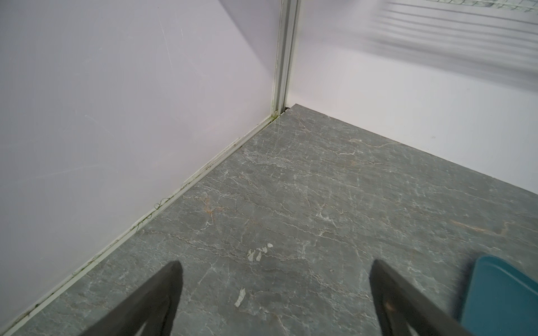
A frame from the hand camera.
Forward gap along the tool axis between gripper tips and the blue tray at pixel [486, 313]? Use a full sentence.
Depth-wise, along the approach, the blue tray at pixel [486, 313] lies in front of the fingers by 6.4cm.
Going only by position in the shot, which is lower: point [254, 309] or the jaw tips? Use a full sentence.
In the shot, point [254, 309] appears lower than the jaw tips.
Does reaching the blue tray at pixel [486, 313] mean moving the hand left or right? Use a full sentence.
For alignment with the blue tray at pixel [486, 313], the direction of travel is right.
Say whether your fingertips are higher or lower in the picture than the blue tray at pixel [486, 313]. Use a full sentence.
The fingertips are higher in the picture.
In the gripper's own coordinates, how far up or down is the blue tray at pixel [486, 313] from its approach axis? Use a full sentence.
The up/down offset of the blue tray at pixel [486, 313] from the tool axis, in gripper coordinates, is 16.2cm down.
